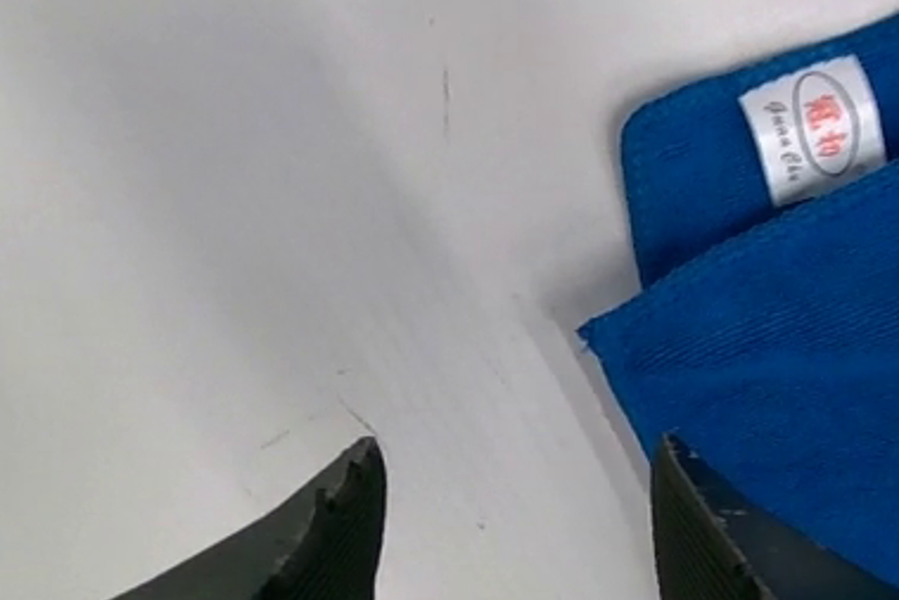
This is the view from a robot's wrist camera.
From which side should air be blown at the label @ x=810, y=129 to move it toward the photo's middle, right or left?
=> right
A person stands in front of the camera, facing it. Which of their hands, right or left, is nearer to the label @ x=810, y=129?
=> left
